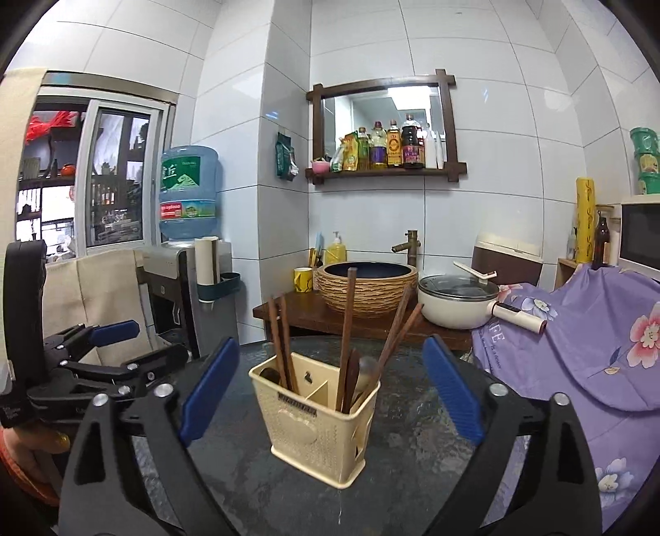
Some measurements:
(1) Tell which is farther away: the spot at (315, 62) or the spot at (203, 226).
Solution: The spot at (315, 62) is deeper.
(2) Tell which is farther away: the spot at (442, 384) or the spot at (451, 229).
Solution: The spot at (451, 229) is deeper.
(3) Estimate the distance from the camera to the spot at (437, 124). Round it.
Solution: Roughly 97 centimeters.
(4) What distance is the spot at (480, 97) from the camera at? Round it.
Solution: It's about 84 centimeters away.
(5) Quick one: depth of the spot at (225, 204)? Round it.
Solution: Its depth is about 102 centimeters.
